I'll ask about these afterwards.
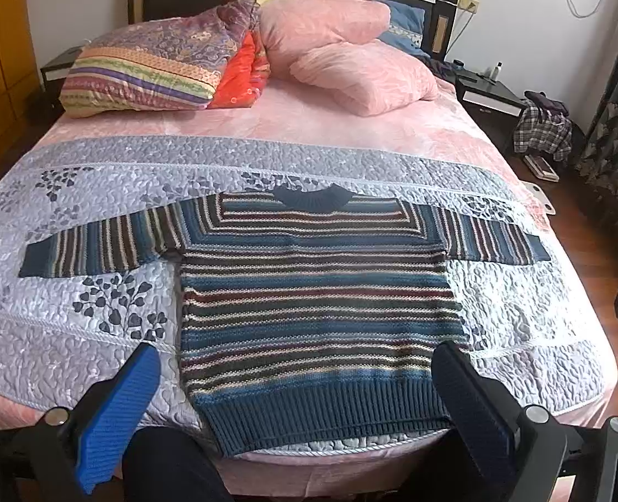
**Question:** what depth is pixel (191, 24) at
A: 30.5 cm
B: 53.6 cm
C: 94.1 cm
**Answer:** C

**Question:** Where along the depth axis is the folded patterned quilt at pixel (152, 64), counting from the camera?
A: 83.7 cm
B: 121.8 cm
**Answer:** A

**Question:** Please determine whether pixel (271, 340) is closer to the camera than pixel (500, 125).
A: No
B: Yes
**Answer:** B

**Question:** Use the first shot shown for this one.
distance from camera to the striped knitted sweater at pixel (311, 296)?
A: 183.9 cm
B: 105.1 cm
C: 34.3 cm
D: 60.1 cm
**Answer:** D

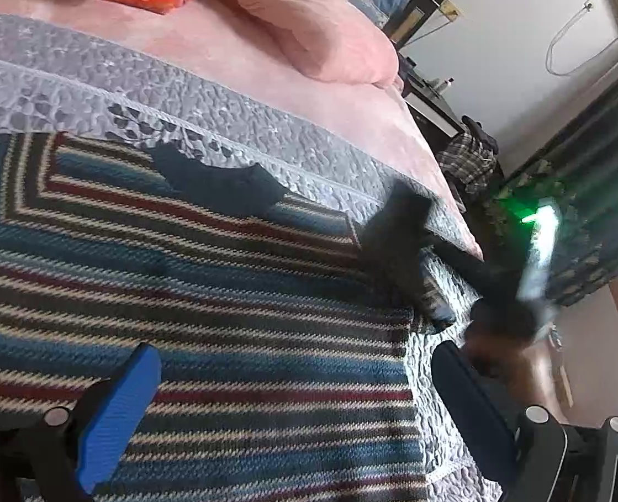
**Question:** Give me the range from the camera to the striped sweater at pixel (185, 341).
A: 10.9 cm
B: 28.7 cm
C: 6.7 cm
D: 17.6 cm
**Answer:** B

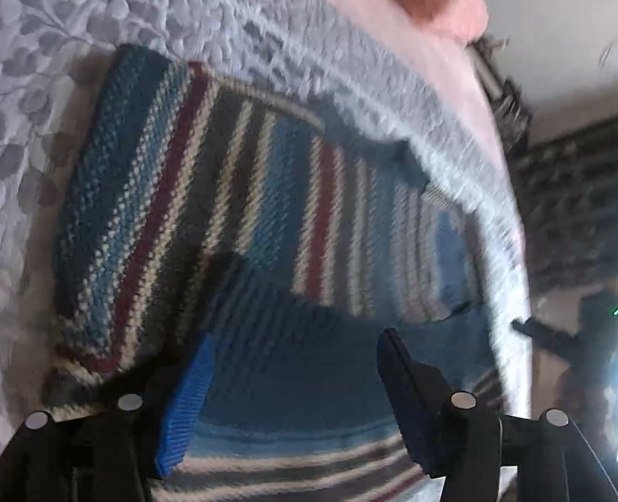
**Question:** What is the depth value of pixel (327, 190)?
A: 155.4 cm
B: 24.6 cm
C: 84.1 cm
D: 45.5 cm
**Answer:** B

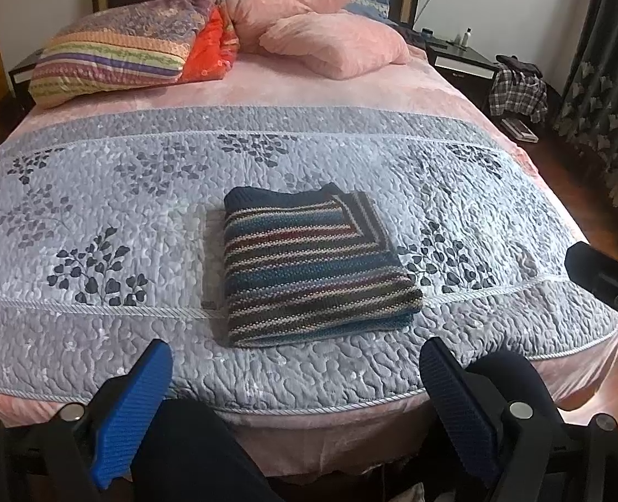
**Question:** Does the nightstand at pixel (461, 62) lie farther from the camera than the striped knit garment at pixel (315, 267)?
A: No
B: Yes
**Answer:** B

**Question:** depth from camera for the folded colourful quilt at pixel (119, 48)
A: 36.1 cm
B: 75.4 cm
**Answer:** B

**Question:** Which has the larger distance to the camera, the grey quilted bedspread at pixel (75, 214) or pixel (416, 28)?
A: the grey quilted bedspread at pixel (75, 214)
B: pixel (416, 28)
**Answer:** B

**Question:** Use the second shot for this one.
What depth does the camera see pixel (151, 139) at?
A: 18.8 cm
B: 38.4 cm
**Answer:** B

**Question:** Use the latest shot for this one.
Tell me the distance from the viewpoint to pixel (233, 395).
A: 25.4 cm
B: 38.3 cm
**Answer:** B

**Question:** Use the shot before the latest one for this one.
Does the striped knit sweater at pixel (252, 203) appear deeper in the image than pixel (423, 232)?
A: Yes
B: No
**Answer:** B

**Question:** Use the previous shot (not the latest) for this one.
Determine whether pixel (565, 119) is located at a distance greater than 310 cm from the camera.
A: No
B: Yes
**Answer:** A

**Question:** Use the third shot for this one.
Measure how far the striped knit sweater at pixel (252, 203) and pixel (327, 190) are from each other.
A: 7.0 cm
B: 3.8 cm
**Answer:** A

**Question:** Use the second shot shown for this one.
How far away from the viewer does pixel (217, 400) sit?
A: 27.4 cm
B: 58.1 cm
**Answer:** A

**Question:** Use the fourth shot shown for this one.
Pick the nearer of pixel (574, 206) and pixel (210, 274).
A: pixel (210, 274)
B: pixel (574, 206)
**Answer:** A

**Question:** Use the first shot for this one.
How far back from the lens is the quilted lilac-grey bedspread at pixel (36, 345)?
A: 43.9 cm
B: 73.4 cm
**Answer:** A

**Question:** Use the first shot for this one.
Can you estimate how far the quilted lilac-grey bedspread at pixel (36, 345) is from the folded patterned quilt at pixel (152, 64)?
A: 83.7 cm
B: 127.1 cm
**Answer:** A

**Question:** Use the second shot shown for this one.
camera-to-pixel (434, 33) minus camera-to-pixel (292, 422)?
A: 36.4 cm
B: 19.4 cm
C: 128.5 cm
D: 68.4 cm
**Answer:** C

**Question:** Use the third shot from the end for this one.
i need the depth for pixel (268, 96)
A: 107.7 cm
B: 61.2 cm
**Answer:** B

